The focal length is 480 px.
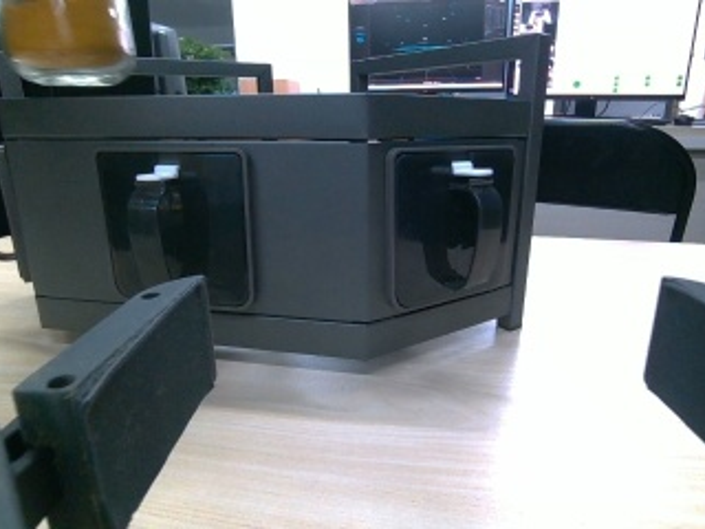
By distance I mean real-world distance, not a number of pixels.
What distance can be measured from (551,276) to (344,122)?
225 millimetres

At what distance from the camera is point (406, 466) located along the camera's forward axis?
0.15m

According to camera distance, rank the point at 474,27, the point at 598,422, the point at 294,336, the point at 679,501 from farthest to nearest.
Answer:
1. the point at 474,27
2. the point at 294,336
3. the point at 598,422
4. the point at 679,501

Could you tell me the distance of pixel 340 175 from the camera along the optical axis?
177 mm

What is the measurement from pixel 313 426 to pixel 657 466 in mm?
115

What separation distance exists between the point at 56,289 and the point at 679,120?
184.9cm

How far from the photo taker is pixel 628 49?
1.60 m

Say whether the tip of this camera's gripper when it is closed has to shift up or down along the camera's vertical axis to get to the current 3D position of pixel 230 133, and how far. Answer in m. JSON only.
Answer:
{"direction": "up", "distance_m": 0.057}

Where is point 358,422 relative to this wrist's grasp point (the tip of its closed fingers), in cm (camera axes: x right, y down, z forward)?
(-1.4, 5.1, 6.4)

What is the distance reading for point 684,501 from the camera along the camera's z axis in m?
0.13

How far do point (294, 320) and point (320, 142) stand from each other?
0.07 metres

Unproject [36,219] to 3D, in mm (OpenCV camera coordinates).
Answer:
(-142, -20, 225)

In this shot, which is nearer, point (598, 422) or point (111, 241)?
point (598, 422)

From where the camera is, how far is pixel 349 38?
6.309 ft

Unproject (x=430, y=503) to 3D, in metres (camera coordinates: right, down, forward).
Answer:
(0.023, 0.069, 0.136)

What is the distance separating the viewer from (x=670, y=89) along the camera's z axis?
1583mm

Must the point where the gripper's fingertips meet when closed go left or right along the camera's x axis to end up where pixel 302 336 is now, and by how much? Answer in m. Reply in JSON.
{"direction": "left", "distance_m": 0.037}

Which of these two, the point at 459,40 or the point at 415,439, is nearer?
the point at 415,439

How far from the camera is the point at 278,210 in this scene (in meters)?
0.19

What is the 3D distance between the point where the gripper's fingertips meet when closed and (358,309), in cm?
7.9

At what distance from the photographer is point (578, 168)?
0.88m

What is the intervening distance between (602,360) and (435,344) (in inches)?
3.08

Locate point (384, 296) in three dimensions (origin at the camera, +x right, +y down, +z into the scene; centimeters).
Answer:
(1.3, 1.3, 19.0)

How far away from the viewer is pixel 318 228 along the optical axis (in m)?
0.18

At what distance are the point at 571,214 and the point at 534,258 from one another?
59.6cm

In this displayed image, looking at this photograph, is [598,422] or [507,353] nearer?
[598,422]

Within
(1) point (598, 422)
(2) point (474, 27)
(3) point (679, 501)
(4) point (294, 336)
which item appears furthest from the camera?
(2) point (474, 27)
